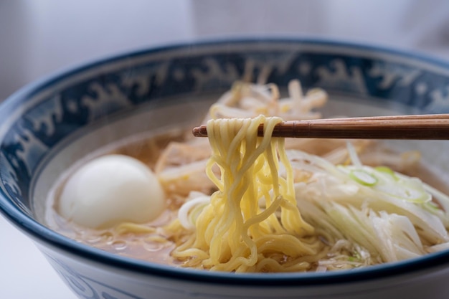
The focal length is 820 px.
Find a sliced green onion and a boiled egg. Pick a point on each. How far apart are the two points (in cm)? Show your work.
Sliced green onion: pixel (363, 177), depth ~ 37.0 cm
Boiled egg: pixel (112, 193), depth ~ 39.0 cm
Gap in the image plane ~ 11.7 cm
Depth gap = 39.0 - 37.0 = 2.0 cm
Total distance = sqrt(gap in the image plane**2 + depth gap**2) = sqrt(11.7**2 + 2.0**2) = 11.9 cm
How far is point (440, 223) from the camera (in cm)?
35.3
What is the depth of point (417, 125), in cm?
31.8
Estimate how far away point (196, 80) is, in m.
0.49
